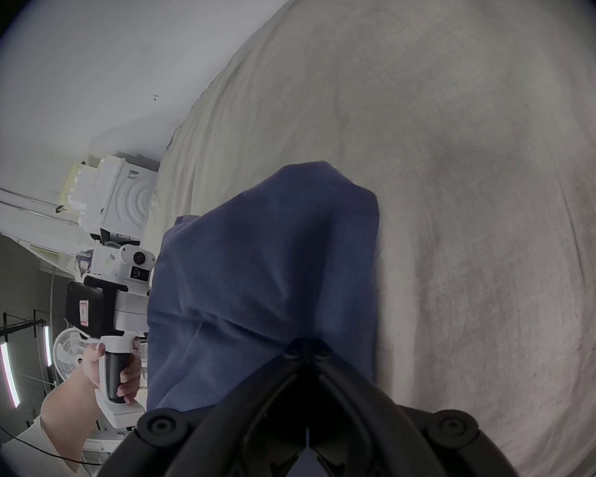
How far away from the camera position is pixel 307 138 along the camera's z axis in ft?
0.465

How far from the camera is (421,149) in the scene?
0.269ft

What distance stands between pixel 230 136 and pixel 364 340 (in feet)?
0.897

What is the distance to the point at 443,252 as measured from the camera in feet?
0.230

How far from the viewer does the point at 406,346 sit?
73mm

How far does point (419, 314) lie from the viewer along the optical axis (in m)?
0.072

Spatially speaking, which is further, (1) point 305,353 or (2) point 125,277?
(2) point 125,277

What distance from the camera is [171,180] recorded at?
1.720ft

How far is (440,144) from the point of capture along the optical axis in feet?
0.247

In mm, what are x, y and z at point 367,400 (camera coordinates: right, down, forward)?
(21, 51, 51)

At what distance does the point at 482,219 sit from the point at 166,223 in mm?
527

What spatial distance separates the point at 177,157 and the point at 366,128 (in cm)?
65.1

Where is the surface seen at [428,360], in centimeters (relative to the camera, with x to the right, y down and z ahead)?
(5.2, 4.9, 6.4)

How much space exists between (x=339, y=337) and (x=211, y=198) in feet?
0.740

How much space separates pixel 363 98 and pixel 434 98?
0.046m

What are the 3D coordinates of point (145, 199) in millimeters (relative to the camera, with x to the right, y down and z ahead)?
(-1128, -296, 1284)

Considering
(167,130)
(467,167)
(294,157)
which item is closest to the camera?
(467,167)

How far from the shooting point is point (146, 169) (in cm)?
133.9

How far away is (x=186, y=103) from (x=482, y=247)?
4.733ft

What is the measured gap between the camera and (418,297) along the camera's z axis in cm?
7.4

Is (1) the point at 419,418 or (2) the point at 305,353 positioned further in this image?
(2) the point at 305,353

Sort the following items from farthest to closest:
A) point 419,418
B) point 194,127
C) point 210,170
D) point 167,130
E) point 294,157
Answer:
point 167,130
point 194,127
point 210,170
point 294,157
point 419,418
